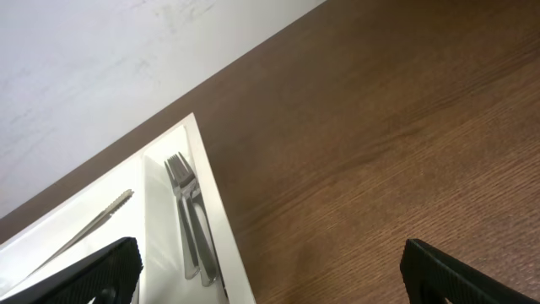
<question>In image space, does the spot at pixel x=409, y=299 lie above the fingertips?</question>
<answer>nope</answer>
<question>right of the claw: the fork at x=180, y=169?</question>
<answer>nope</answer>
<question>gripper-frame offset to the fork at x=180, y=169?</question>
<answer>11.9 centimeters left, 10.5 centimeters down, 25.4 centimeters forward</answer>
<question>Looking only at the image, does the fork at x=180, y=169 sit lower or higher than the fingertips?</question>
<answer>higher</answer>
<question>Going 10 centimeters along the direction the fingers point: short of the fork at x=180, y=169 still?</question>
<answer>yep</answer>
